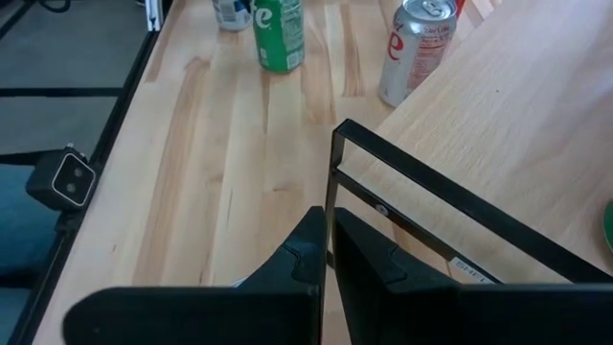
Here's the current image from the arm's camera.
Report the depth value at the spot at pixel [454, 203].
5 inches

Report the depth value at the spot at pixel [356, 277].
3 inches

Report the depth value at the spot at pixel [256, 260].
12 inches

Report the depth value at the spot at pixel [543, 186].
7 inches

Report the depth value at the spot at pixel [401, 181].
7 inches

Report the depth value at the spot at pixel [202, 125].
15 inches

